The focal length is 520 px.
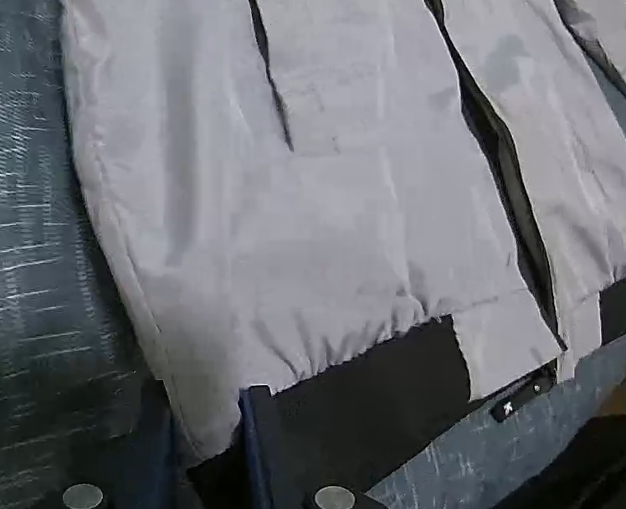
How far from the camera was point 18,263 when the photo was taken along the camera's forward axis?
0.393 ft

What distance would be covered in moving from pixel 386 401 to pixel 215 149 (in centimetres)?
10.0

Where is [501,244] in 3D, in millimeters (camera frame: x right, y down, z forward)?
(90, -4, 230)

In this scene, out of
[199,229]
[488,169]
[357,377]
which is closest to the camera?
[199,229]

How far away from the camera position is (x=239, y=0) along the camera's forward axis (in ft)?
0.59

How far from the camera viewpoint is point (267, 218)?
0.16 meters

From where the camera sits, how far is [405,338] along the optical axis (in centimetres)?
17.9

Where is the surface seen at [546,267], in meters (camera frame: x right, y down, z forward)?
(0.120, 0.006, 0.241)

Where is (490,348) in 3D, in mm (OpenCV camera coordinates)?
(77, 39, 205)

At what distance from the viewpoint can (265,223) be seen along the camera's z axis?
0.518 feet

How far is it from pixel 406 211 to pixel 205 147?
0.09m

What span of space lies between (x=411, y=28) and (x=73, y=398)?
226 millimetres

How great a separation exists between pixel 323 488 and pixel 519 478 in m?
0.20

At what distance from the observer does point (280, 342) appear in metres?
0.15

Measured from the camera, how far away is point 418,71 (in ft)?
0.77

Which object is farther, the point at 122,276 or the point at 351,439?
the point at 351,439

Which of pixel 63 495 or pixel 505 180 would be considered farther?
pixel 505 180

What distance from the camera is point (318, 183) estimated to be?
0.575ft

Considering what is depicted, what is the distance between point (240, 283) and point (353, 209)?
0.06m

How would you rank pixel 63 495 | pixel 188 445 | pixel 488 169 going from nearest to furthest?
pixel 63 495
pixel 188 445
pixel 488 169

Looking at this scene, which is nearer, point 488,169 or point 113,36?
point 113,36

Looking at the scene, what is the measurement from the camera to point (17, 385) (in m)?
0.11

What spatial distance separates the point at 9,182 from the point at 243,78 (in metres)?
0.09
